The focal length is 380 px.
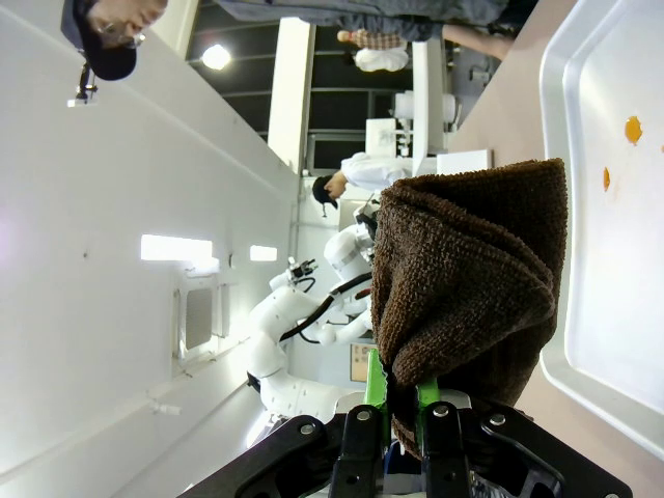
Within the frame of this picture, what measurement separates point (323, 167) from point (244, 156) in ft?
7.458

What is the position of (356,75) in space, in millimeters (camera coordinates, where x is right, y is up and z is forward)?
(504, 3124, 5853)

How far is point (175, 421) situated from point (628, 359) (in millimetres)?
3057

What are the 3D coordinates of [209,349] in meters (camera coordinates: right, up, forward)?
(-1.089, -0.820, 3.340)

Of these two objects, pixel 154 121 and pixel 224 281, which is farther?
pixel 224 281

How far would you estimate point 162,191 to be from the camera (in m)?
2.490

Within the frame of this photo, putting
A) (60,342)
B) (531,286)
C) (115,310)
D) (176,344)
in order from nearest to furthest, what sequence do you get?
(531,286) < (60,342) < (115,310) < (176,344)

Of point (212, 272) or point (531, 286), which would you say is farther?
point (212, 272)

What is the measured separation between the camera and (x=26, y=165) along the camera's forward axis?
1.293 meters

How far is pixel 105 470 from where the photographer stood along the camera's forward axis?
176.3cm

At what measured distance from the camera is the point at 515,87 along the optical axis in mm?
492

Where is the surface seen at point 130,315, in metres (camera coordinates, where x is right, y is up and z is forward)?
(-1.253, -0.352, 2.185)

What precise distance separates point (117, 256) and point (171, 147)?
0.958 meters

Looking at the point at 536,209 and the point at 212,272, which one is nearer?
the point at 536,209

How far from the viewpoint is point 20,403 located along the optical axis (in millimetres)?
1242

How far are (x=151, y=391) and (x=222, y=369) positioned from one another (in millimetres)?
1198

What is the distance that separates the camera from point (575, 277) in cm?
32.5

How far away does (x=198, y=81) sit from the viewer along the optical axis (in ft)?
9.128

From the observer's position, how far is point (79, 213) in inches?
66.81

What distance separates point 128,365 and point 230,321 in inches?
65.34

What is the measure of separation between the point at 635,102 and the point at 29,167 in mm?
1973

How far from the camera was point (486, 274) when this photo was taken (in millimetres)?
105

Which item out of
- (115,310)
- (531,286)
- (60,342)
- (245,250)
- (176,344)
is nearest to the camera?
(531,286)
